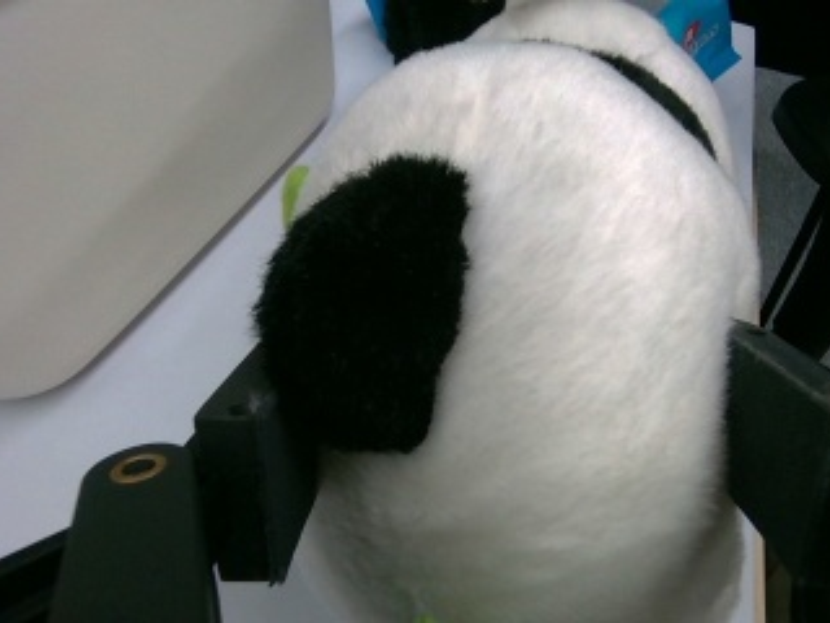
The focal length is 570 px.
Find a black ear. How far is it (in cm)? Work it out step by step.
Position in the image: (361, 292)
Edges: (341, 446), (376, 166)
Size in the image = sqrt((376 - 341)^2 + (446 - 166)^2) = 282 px
True size: about 4.0 cm
Depth = focal length * true size / size in the image = 570 * 4.0 / 282 = 8.1 cm
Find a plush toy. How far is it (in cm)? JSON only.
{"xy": [512, 279], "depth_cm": 7.8}
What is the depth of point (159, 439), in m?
0.229
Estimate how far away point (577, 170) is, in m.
0.081
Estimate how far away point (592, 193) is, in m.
0.080
